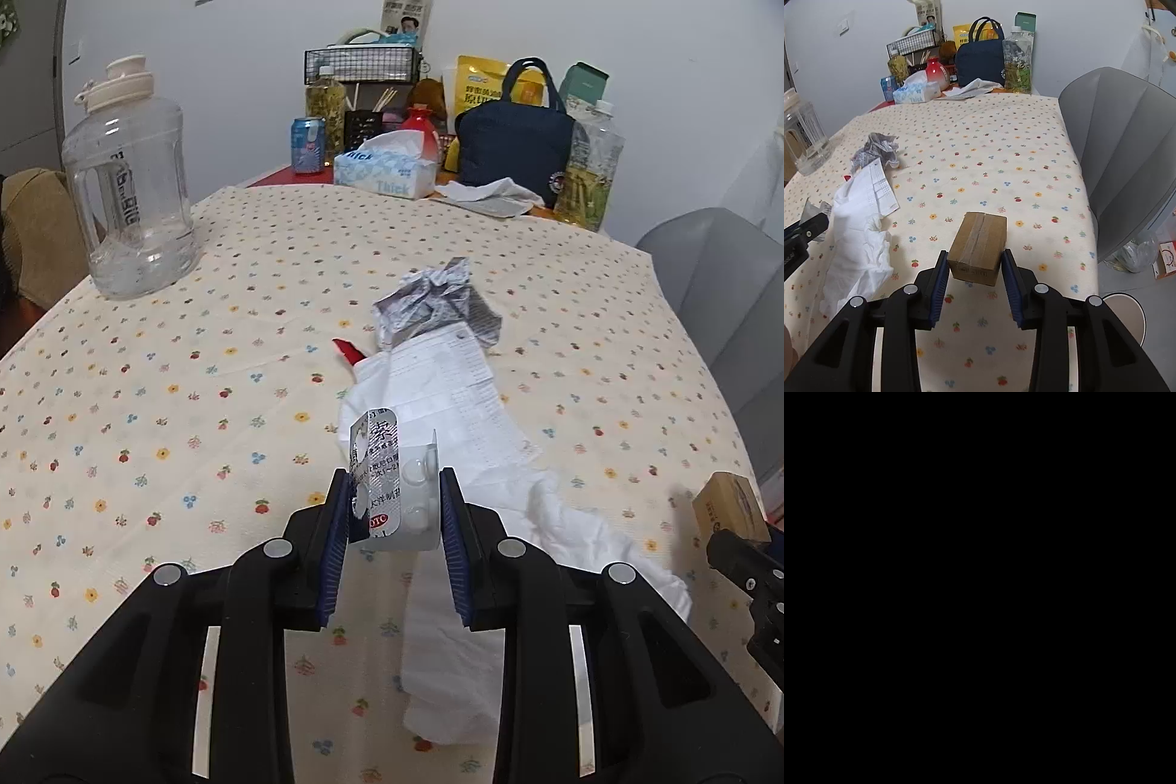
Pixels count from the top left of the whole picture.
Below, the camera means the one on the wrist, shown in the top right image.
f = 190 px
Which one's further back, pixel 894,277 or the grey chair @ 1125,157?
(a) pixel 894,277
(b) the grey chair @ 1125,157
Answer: b
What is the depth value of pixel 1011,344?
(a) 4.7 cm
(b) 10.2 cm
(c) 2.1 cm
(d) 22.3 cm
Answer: b
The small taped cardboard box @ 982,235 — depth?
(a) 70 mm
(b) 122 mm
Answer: b
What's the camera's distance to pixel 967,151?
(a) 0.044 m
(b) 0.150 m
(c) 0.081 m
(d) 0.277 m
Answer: d
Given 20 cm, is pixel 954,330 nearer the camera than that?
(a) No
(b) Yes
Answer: b
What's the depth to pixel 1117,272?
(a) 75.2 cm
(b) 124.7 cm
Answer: a
